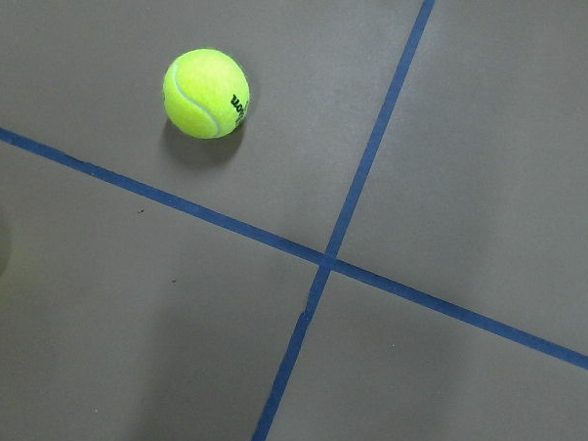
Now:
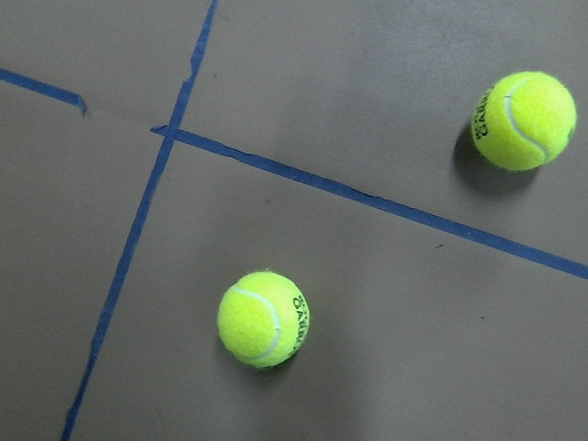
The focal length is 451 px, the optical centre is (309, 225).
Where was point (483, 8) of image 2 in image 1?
[203, 9]
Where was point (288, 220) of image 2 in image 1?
[1, 181]
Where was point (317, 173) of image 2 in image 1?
[35, 139]
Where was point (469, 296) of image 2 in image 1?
[163, 259]
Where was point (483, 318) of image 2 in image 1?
[174, 281]
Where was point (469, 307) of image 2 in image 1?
[162, 270]
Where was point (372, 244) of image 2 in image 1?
[77, 207]
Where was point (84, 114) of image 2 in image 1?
out of view
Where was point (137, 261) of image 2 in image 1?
out of view
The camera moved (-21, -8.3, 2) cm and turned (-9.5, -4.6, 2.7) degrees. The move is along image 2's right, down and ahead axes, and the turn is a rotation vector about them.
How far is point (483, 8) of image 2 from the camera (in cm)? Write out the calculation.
Same point in image 1: (203, 9)
Lens distortion: small
Corrected for the turn = (203, 9) rotated by (9.5, 4.6, -2.7) degrees = (219, -82)
Disparity in x = 219 - 483 = -264 px
Pixels from centre = 219 - 309 = -90 px
Depth = (focal length * move right - pixels from centre * move ahead) / disparity = (451 * (-21) - (-90) * 2) / (-264) = (-9471 - (-180)) / (-264) = -9291 / (-264) = 35.2 cm
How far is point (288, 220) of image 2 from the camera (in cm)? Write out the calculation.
Same point in image 1: (1, 181)
Lens distortion: small
Corrected for the turn = (1, 181) rotated by (9.5, 4.6, -2.7) degrees = (41, 121)
Disparity in x = 41 - 288 = -247 px
Pixels from centre = 41 - 309 = -268 px
Depth = (focal length * move right - pixels from centre * move ahead) / disparity = (451 * (-21) - (-268) * 2) / (-247) = (-9471 - (-536)) / (-247) = -8935 / (-247) = 36.2 cm
